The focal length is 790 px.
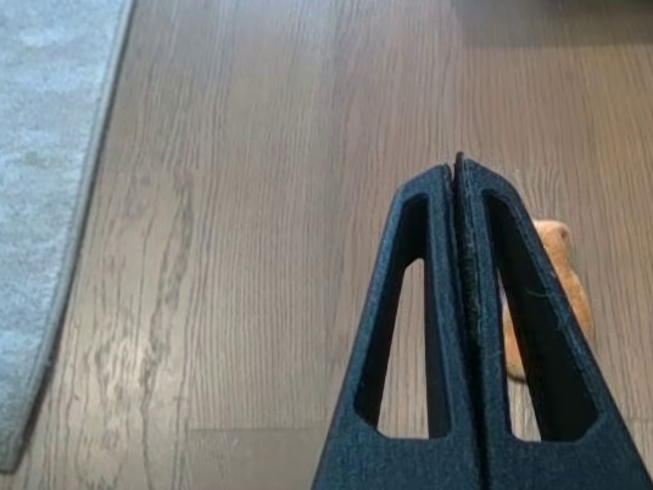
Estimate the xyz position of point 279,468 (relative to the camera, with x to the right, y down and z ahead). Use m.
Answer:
(-0.043, 0.203, 0.722)

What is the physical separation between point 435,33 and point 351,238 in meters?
0.326

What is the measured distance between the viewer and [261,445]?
0.734m

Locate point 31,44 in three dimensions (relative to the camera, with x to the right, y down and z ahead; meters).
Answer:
(-0.377, -0.256, 1.014)

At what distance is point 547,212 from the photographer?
0.839m

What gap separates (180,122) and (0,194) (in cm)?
21.4

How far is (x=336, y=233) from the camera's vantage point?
84.7 centimetres

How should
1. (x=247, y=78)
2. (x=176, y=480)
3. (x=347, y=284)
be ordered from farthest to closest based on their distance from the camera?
(x=247, y=78)
(x=347, y=284)
(x=176, y=480)

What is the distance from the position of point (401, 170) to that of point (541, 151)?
0.168 m

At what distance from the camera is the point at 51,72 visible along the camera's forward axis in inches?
38.83

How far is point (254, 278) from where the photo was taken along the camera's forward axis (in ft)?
2.709

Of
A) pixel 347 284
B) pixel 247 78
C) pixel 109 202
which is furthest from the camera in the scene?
pixel 247 78

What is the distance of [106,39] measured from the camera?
101.2 cm

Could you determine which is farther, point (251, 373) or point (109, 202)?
point (109, 202)

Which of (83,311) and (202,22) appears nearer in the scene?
(83,311)

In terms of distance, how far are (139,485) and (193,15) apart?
0.606 meters

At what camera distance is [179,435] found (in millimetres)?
745

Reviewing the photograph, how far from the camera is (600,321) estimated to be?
77.1 centimetres

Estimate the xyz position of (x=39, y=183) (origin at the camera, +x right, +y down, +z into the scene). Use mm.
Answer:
(-323, -70, 900)

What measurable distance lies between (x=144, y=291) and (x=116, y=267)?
1.79 inches

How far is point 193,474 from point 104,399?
119mm

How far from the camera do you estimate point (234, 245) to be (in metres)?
0.849

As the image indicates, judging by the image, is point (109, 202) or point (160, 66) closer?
point (109, 202)
